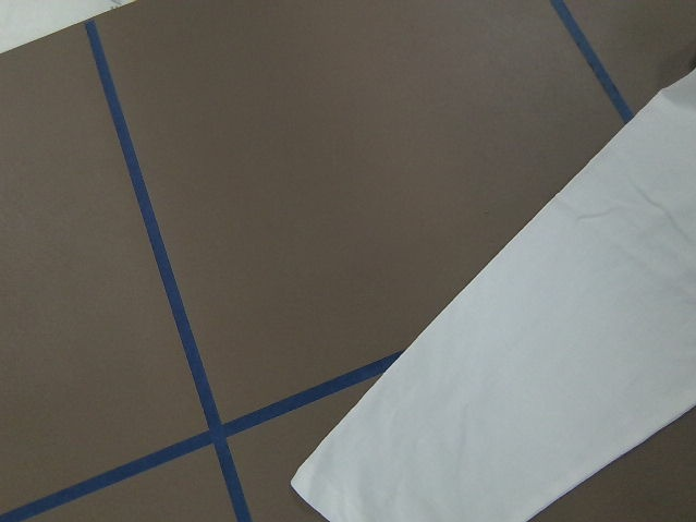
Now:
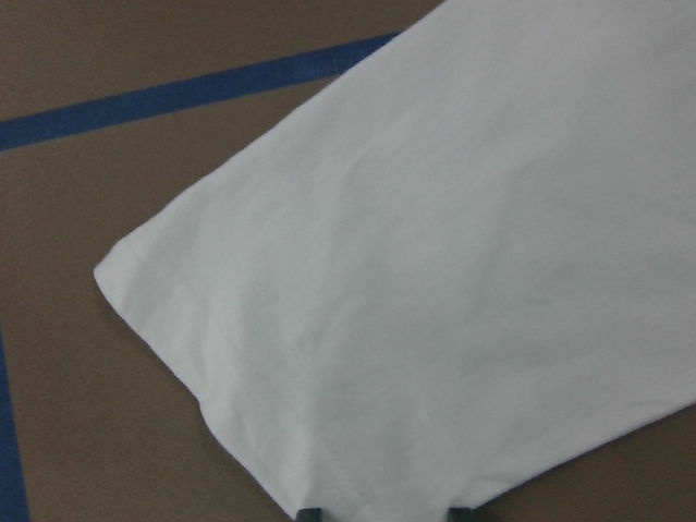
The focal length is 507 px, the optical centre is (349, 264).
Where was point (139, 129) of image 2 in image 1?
[298, 413]
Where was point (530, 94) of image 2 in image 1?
[464, 369]
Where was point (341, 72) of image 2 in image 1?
[381, 372]
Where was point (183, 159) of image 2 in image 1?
[320, 424]
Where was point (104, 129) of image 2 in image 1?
[282, 415]
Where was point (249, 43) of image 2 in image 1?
[339, 365]
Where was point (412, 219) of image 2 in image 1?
[425, 434]
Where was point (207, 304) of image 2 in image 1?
[343, 489]
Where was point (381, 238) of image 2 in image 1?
[413, 445]
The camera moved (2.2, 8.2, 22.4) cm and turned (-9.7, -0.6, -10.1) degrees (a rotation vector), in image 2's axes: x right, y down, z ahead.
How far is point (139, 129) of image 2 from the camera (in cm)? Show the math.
Same point in image 1: (298, 413)
Lens distortion: small
Without the rotation = (298, 413) rotated by (9.7, 0.6, 10.1) degrees = (288, 313)
Parallax in y = 313 - 129 = 184 px
Pixels from centre = 313 - 264 = 49 px
Depth = (focal length * move down - pixels from centre * move ahead) / parallax = (507 * 8.2 - 49 * 22.4) / 184 = (4157.4 - 1097.6) / 184 = 3059.8 / 184 = 16.6 cm
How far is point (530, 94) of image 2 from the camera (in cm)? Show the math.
Same point in image 1: (464, 369)
Lens distortion: small
Without the rotation = (464, 369) rotated by (9.7, 0.6, 10.1) degrees = (454, 301)
Parallax in y = 301 - 94 = 207 px
Pixels from centre = 301 - 264 = 37 px
Depth = (focal length * move down - pixels from centre * move ahead) / parallax = (507 * 8.2 - 37 * 22.4) / 207 = (4157.4 - 828.8) / 207 = 3328.6 / 207 = 16.1 cm
